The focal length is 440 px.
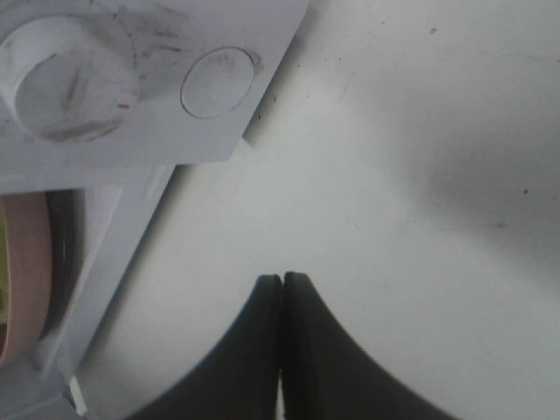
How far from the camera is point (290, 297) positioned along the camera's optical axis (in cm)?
10.1

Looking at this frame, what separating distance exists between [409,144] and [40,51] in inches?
5.31

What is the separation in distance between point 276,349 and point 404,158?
0.379 feet

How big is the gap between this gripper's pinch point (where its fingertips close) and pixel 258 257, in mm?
128

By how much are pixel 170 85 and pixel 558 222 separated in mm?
147

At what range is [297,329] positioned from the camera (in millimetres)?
88

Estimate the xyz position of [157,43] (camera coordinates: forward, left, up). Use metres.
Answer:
(0.152, 0.042, 0.052)

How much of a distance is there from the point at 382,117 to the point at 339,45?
4.0 cm

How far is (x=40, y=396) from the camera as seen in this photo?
1.293ft

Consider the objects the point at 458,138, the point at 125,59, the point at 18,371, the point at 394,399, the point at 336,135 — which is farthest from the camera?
the point at 18,371

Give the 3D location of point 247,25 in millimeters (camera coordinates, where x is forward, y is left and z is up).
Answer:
(171, 13, 65)

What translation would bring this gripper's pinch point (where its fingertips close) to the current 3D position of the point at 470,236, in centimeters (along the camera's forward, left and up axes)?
(4.8, -7.3, 1.5)

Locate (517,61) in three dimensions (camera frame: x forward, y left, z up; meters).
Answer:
(0.153, -0.082, 0.046)

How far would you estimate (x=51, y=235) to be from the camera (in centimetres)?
29.7

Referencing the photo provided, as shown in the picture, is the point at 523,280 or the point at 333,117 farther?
the point at 333,117

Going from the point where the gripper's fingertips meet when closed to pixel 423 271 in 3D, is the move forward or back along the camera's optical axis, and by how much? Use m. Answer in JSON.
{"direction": "forward", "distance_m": 0.062}

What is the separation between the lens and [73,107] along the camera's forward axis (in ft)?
0.438

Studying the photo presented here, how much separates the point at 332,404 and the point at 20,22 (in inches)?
4.90

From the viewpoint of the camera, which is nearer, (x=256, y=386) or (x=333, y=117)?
(x=256, y=386)

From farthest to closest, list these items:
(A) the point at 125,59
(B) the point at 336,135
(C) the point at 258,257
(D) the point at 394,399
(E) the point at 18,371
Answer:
(E) the point at 18,371
(C) the point at 258,257
(B) the point at 336,135
(A) the point at 125,59
(D) the point at 394,399

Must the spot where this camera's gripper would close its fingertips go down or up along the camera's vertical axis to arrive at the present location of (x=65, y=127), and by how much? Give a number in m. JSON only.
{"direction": "up", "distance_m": 0.052}

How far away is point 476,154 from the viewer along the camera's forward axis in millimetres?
165

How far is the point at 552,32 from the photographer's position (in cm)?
14.5

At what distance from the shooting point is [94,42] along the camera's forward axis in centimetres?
12.7

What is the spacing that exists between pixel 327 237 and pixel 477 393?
88 millimetres

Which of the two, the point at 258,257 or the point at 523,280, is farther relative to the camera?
the point at 258,257

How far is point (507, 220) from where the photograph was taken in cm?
16.0
